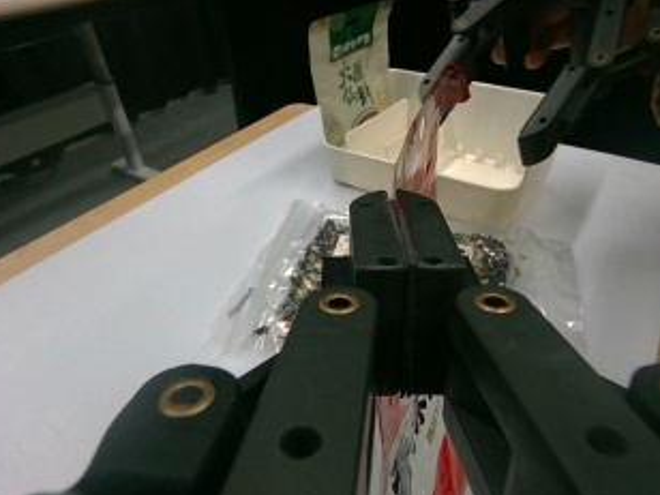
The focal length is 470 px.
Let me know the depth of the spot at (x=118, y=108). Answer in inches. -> Roughly 72.8in.
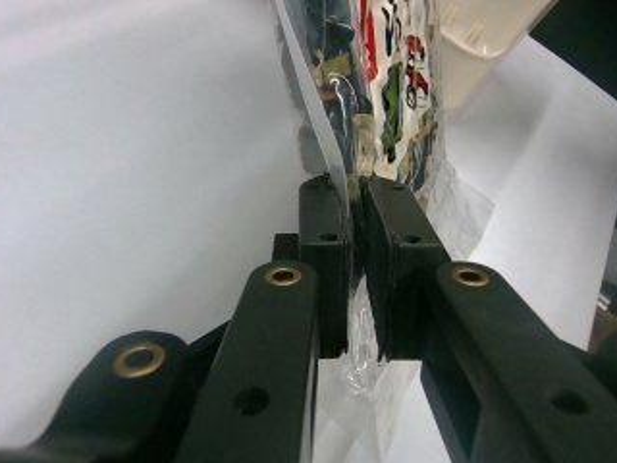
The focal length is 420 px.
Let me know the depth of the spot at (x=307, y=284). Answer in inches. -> Roughly 3.0in.
